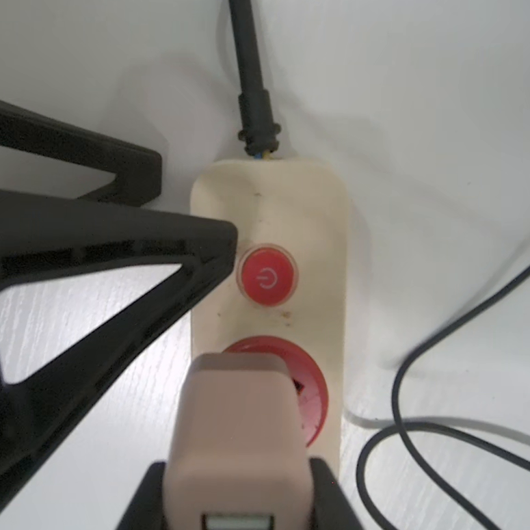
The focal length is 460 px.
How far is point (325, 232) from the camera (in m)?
0.137
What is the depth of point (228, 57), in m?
0.158
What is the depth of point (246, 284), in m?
0.137
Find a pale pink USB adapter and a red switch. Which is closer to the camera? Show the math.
Pale pink USB adapter: pixel (236, 486), depth ≈ 7.2 cm
Red switch: pixel (268, 275), depth ≈ 13.7 cm
Comparison: 7.2 < 13.7
Answer: pale pink USB adapter
